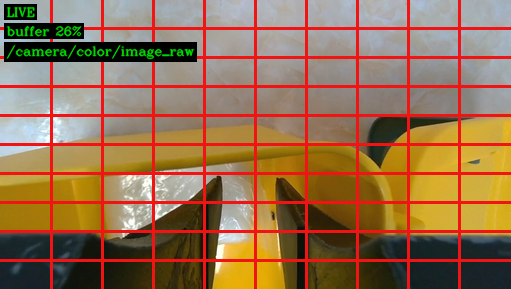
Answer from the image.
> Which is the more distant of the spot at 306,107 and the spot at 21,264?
the spot at 306,107
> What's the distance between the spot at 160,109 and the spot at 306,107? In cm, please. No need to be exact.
about 11 cm
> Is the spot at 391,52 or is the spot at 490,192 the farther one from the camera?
the spot at 391,52
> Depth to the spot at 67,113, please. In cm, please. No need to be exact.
about 18 cm
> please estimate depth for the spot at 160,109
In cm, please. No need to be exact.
about 18 cm
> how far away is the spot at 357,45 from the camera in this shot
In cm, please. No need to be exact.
about 19 cm
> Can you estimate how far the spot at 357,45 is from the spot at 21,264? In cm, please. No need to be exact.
about 21 cm
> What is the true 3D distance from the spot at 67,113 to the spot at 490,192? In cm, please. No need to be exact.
about 26 cm
